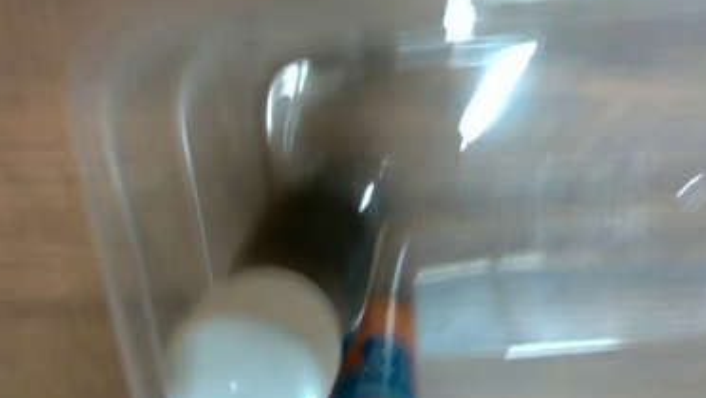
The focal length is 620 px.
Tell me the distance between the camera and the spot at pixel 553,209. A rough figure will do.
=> Looks like 203 mm.
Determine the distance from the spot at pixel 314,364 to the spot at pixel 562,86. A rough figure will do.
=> About 137 mm apart.
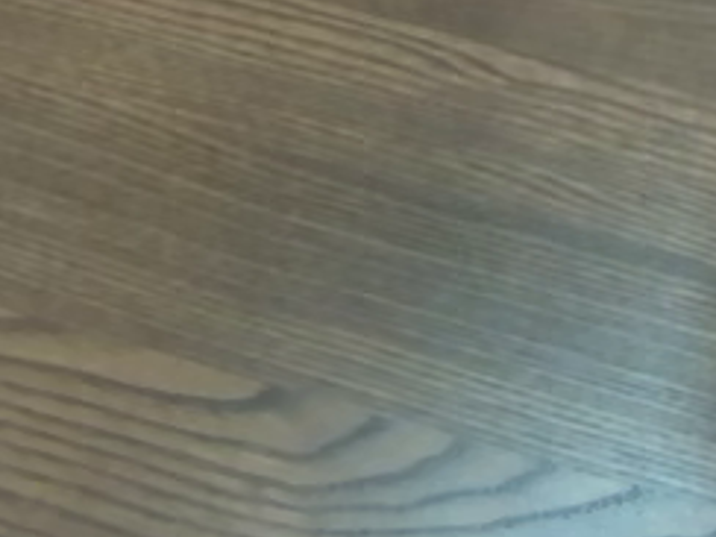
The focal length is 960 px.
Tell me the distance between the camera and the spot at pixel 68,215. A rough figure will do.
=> Looks like 369 mm.
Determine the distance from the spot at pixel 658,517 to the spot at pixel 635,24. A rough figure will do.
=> About 203 mm apart.
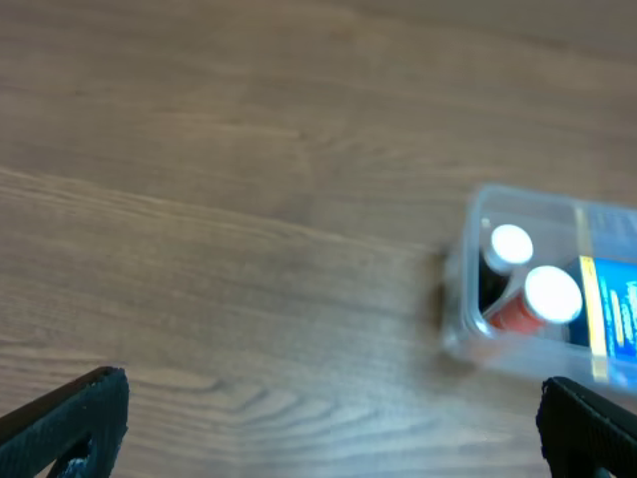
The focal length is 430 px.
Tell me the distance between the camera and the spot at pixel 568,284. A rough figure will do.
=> Looks like 264 mm.
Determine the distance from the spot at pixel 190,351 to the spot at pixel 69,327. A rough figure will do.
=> About 107 mm apart.
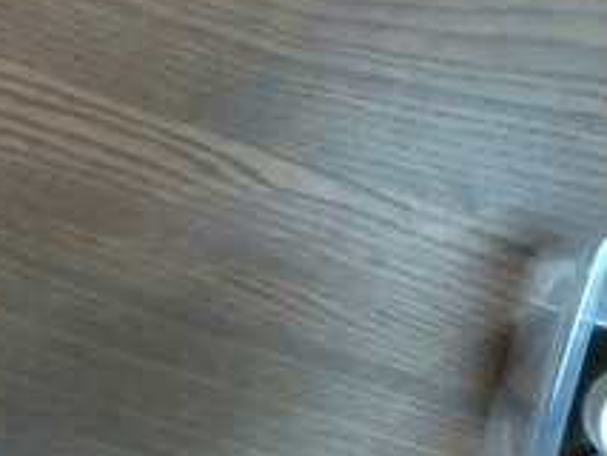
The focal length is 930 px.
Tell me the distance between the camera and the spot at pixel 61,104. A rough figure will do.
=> Looks like 393 mm.
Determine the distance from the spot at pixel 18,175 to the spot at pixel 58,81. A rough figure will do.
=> About 42 mm apart.
